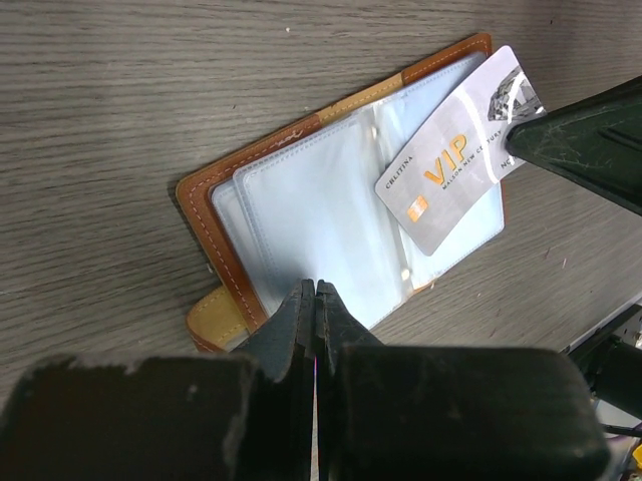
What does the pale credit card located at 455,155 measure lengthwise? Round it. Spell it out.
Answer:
nine centimetres
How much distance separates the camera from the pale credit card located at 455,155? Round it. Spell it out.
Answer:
eighteen centimetres
